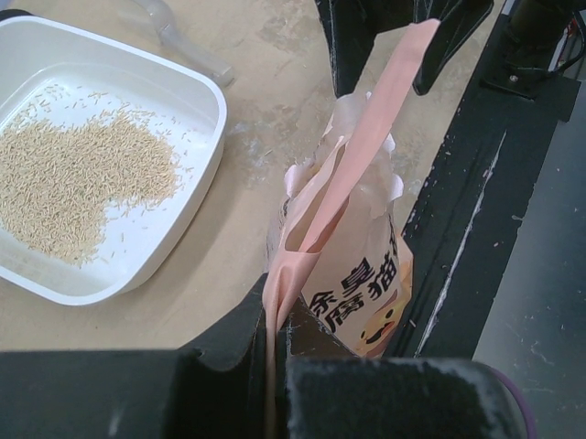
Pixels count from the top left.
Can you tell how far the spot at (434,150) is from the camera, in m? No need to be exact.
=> In camera coordinates, the spot at (434,150) has a depth of 0.43 m.
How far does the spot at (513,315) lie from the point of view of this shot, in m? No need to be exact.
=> In camera coordinates, the spot at (513,315) has a depth of 0.36 m.
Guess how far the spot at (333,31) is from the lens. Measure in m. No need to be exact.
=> The camera sees the spot at (333,31) at a depth of 0.26 m.
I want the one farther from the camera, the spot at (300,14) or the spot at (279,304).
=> Depth comparison of the spot at (300,14) and the spot at (279,304): the farther is the spot at (300,14).
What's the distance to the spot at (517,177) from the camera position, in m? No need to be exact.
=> The spot at (517,177) has a depth from the camera of 0.41 m.
